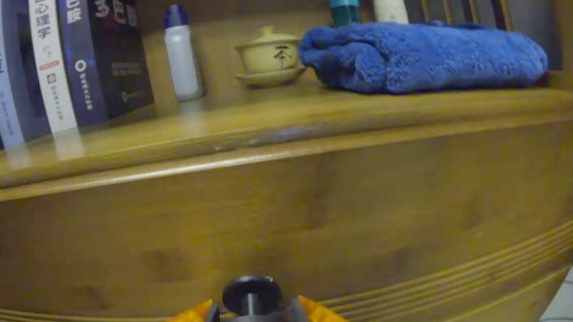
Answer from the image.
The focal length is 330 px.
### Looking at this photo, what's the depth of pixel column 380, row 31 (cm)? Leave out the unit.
18.8

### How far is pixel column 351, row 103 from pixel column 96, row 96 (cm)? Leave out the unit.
26.1

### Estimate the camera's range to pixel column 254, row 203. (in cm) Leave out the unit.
12.8

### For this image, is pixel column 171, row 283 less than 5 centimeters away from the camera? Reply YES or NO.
NO

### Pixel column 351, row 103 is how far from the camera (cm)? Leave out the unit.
17.4

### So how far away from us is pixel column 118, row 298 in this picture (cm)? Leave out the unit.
12.9

